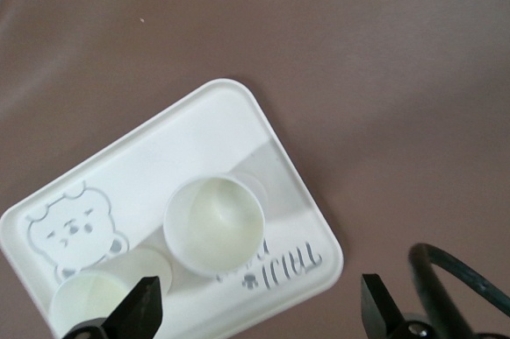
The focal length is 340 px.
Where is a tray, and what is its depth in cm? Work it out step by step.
Position in the image: (215, 132)
Edges: (111, 145), (225, 338)
Size in pixels = sqrt((225 - 111)^2 + (338 - 145)^2) = 224 px
True size: about 22.4 cm
Depth = focal length * true size / size in pixels = 340 * 22.4 / 224 = 34.0 cm
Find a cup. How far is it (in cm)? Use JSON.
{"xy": [213, 215], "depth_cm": 33.2}
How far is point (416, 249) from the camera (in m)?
0.139
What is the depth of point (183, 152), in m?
0.330
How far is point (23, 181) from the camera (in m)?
0.353
